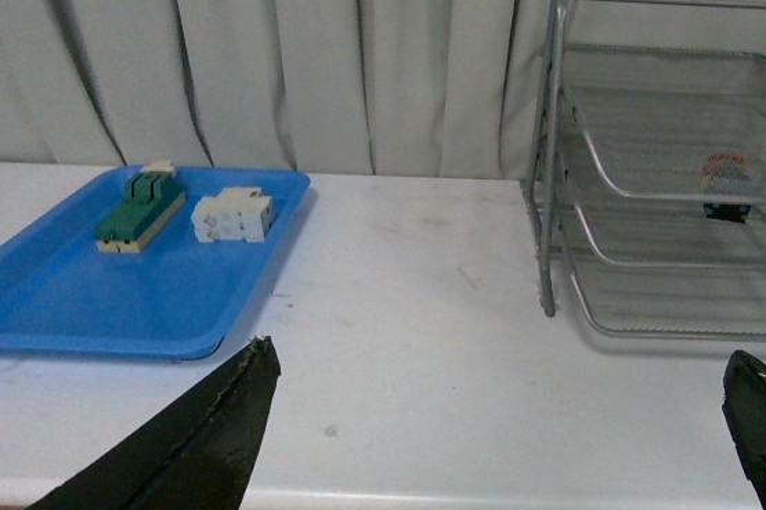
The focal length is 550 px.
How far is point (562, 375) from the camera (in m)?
0.45
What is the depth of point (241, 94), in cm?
68.0
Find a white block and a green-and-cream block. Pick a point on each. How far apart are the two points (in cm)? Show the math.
White block: pixel (230, 219), depth ≈ 60.5 cm
Green-and-cream block: pixel (138, 212), depth ≈ 61.2 cm
Difference across the image ≈ 10.6 cm
Depth difference = 61.2 - 60.5 = 0.7 cm
Total distance = √(difference across the image² + depth difference²) = √(10.6² + 0.7²) = 10.6 cm
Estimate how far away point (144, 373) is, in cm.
43.7
